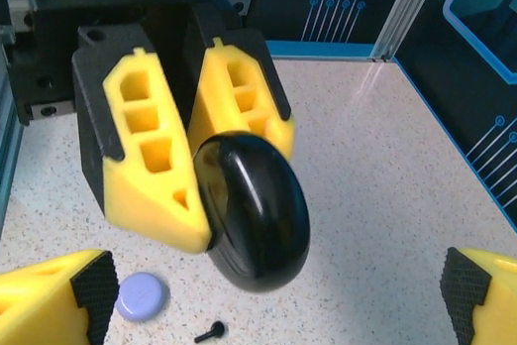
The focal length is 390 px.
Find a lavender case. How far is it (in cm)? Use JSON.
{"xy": [142, 294], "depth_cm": 40.5}
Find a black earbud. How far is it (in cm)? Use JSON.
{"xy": [210, 333], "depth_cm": 39.9}
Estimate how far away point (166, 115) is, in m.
0.122
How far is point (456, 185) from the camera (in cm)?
64.5
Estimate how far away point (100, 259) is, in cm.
8.5
